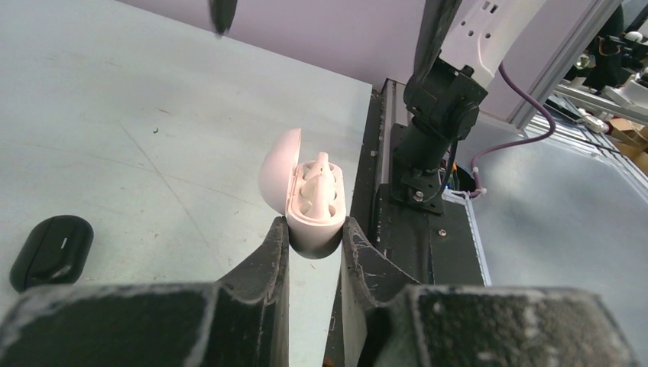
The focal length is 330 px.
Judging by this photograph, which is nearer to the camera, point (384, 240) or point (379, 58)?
point (384, 240)

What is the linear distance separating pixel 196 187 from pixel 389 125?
34.6 cm

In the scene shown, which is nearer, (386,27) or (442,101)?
(442,101)

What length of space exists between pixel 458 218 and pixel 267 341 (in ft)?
1.300

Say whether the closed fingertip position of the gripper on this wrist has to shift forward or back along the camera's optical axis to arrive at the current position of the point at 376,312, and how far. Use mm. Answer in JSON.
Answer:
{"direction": "back", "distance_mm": 104}

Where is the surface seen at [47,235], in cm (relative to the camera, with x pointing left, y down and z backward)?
(20.5, 3.8, -23.9)

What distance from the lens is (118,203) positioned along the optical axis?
0.304 m

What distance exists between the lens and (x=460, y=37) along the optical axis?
0.357 metres

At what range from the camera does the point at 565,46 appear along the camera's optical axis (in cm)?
61.6

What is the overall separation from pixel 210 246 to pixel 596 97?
126.2 centimetres

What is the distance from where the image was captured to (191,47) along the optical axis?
0.599 meters

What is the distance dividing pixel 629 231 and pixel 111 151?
0.728 meters

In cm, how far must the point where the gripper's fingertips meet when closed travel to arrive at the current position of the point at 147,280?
18.5

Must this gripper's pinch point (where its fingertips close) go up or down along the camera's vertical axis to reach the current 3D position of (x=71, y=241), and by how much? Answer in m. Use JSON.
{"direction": "down", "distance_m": 0.025}

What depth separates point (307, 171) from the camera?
0.147 m

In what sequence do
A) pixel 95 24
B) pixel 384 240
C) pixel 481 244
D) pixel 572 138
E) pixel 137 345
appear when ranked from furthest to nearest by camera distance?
1. pixel 572 138
2. pixel 95 24
3. pixel 481 244
4. pixel 384 240
5. pixel 137 345

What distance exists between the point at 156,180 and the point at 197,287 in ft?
1.128

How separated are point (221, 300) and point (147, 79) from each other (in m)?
0.534

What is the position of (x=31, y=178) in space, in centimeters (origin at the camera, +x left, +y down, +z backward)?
(27.1, -0.5, -29.9)

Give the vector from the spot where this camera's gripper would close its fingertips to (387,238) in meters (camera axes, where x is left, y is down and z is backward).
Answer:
(-0.069, 0.042, -0.208)

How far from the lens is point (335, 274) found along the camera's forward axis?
1.011 feet

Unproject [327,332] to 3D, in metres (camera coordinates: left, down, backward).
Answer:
(-0.001, 0.120, -0.264)

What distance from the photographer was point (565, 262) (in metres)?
0.407

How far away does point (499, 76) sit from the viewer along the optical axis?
67.8cm

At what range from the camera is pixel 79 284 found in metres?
0.242

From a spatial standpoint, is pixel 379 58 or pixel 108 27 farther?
pixel 379 58

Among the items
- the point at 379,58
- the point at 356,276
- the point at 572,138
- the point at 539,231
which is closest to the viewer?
the point at 356,276
